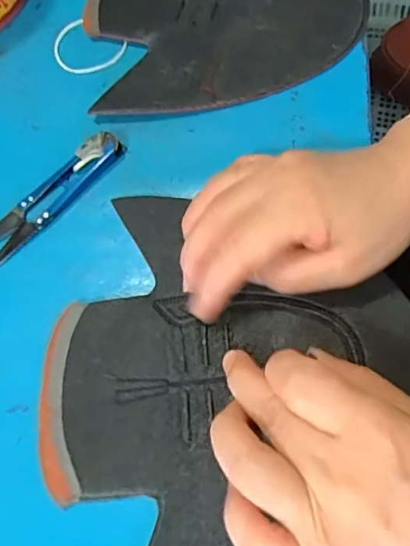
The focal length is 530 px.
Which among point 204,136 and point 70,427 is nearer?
point 70,427

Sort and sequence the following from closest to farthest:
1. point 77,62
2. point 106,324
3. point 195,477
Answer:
point 195,477
point 106,324
point 77,62

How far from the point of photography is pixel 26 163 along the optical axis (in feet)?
1.098

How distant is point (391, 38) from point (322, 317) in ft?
3.380

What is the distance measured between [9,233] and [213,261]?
139mm

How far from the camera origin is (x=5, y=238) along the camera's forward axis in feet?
1.062

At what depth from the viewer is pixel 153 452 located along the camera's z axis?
268 mm

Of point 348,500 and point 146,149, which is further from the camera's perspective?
point 146,149

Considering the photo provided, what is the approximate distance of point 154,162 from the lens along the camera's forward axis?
1.066 ft

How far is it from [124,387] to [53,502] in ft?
0.194

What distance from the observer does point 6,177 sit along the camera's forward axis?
1.098 feet

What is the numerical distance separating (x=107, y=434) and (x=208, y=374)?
0.055 metres

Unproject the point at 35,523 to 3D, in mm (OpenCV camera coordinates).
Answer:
(-76, 114, 276)

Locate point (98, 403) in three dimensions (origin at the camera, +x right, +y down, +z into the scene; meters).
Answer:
(-0.051, 0.062, 0.280)

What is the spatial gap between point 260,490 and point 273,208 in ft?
0.372

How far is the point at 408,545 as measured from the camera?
7.92 inches

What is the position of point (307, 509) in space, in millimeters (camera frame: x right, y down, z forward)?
(40, 87, 210)

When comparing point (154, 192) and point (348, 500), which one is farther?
point (154, 192)

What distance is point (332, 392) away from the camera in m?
0.211

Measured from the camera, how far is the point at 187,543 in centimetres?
25.3

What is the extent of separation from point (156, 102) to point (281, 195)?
0.441 feet

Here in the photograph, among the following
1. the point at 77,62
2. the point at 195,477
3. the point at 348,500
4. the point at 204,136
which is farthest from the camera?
the point at 77,62

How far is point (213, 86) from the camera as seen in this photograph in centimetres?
32.4
